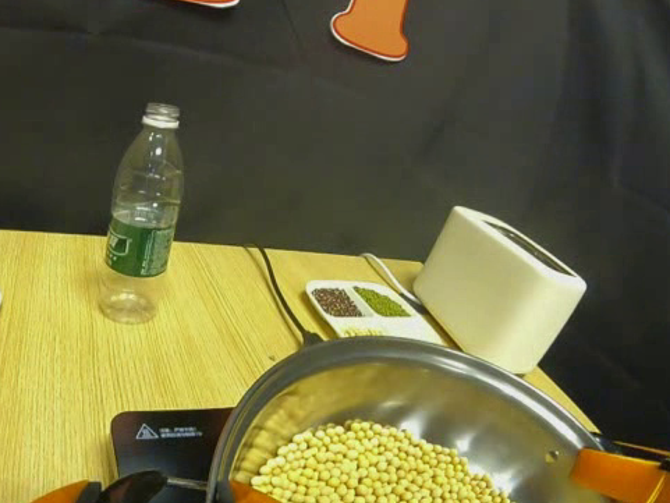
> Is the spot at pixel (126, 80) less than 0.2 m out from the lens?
Nope.
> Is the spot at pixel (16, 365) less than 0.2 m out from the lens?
Nope.
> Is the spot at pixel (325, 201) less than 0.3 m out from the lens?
Nope.
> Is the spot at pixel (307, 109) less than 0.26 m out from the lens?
Nope.
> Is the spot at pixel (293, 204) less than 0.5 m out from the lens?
Nope.
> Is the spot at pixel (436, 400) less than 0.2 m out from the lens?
Nope.
